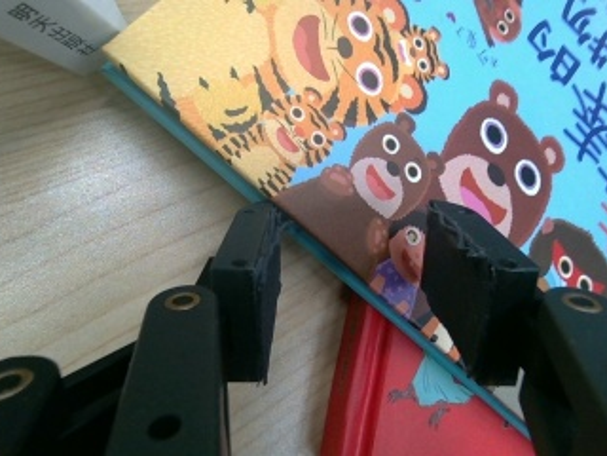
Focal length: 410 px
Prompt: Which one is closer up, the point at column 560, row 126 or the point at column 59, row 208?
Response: point at column 59, row 208

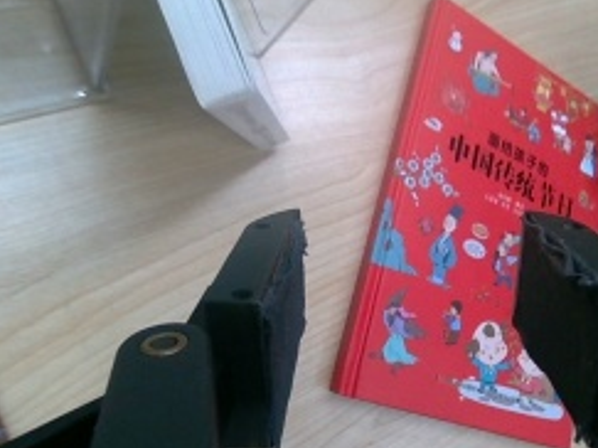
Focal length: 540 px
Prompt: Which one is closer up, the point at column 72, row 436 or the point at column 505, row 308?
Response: point at column 72, row 436

